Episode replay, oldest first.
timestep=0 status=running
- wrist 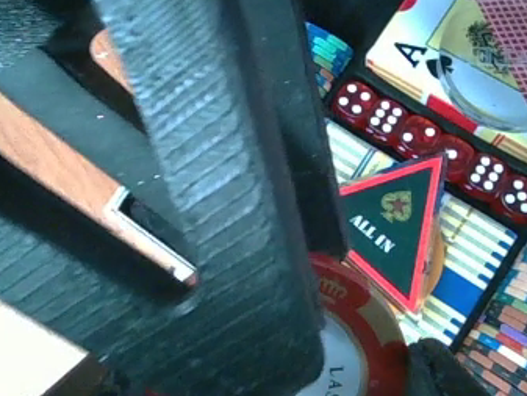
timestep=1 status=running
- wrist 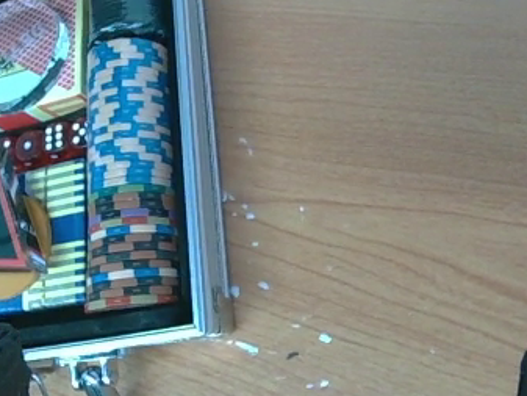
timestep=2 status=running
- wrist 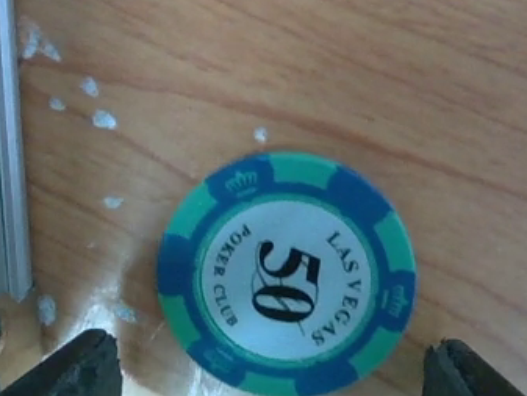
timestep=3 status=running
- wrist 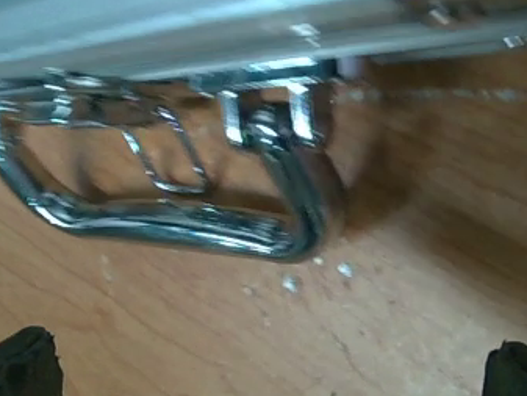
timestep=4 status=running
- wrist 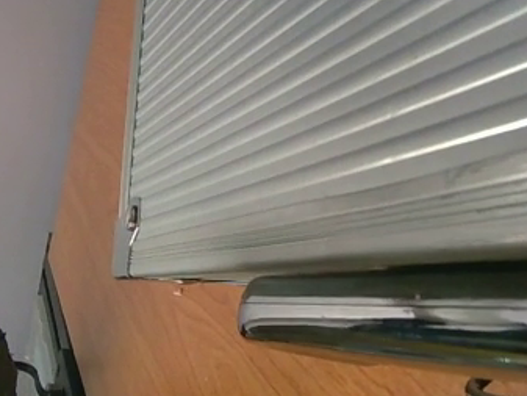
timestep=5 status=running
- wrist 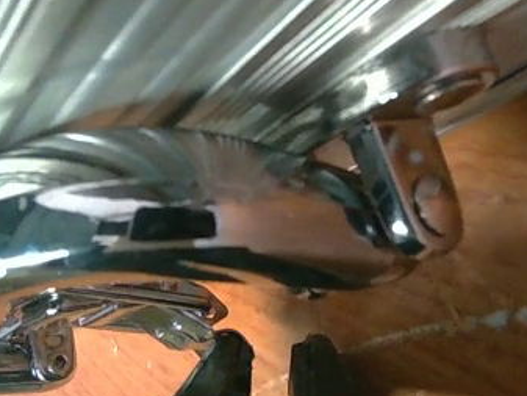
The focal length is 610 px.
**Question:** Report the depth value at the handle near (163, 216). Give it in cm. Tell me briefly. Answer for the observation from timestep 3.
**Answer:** Close to 15.0 centimetres.

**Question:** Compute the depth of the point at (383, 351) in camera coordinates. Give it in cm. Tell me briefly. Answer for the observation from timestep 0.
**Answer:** Roughly 9.0 centimetres.

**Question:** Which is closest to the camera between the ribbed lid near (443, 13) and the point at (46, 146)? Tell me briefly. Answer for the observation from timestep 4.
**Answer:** The ribbed lid near (443, 13) is closer to the camera.

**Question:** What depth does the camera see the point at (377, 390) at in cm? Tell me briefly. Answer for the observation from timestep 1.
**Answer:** I'd say 24.5 centimetres.

